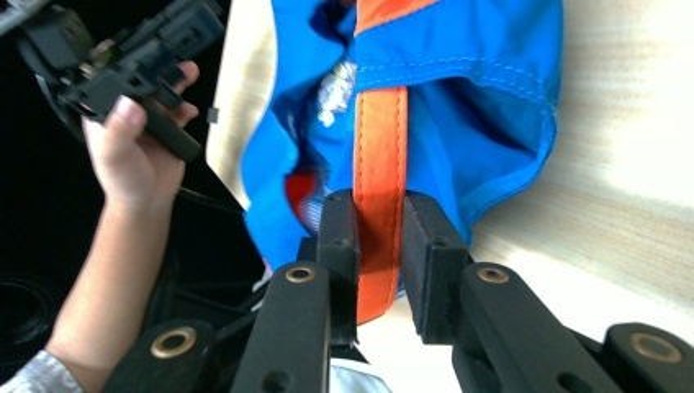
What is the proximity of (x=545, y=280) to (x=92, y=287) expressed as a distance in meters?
0.374

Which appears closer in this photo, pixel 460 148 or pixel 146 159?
pixel 460 148

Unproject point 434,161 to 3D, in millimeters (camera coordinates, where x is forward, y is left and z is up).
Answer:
(99, -24, 10)

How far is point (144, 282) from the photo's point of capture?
34.8cm

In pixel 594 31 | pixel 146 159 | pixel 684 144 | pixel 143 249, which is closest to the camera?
pixel 684 144

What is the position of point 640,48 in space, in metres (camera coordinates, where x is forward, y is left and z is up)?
(0.102, -0.085, 0.043)

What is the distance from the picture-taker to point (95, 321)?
33.6cm

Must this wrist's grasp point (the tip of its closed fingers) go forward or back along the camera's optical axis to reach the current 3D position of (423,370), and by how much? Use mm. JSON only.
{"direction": "forward", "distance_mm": 51}

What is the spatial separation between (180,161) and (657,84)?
0.334m

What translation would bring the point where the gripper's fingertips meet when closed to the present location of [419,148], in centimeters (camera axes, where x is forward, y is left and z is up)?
(-1.1, -1.2, 2.0)

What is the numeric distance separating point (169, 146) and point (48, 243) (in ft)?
2.777

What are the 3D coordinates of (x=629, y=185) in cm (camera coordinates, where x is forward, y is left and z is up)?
(10.2, -8.2, 0.3)

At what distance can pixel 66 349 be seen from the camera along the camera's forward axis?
0.340 m

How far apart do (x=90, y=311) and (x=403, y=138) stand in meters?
0.373

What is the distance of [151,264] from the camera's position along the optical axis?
34.6 centimetres

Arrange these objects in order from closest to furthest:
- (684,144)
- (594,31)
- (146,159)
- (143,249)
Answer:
(684,144)
(594,31)
(146,159)
(143,249)

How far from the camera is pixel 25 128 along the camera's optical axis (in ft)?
2.789

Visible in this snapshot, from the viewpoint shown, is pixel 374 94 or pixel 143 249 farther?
pixel 143 249

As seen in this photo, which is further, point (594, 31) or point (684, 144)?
point (594, 31)

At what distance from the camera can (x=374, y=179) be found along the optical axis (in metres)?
0.096

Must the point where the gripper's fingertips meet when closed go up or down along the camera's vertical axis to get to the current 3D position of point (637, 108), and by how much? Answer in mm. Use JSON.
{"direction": "up", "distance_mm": 32}

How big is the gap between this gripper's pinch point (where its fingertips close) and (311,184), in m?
0.079

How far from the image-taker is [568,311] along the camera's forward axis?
0.375 ft

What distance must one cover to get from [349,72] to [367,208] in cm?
12.6

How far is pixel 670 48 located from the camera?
0.317 ft

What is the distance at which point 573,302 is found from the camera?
113 millimetres
